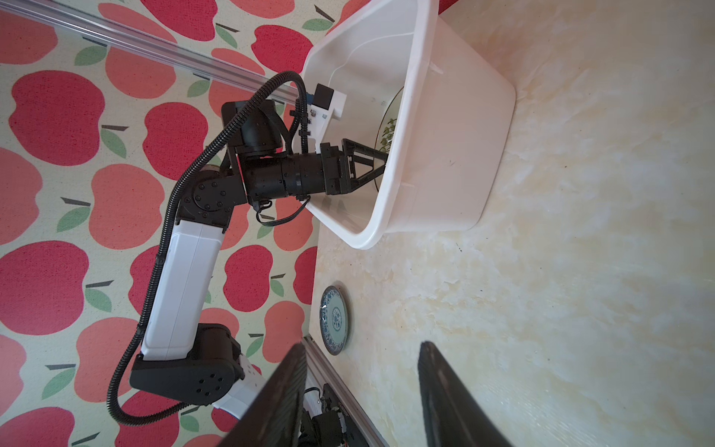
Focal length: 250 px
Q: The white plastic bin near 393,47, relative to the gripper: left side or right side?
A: right
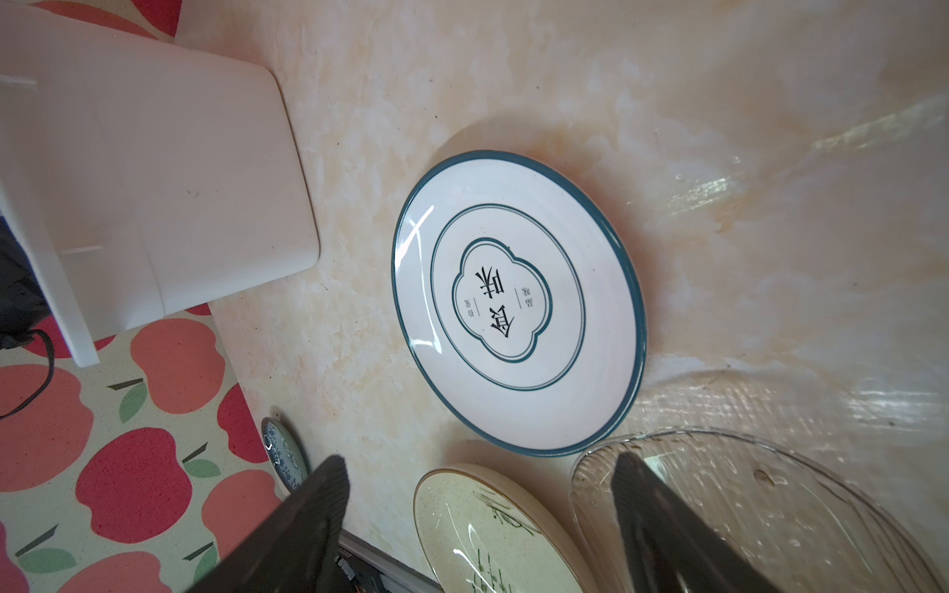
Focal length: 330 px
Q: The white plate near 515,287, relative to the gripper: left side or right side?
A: right
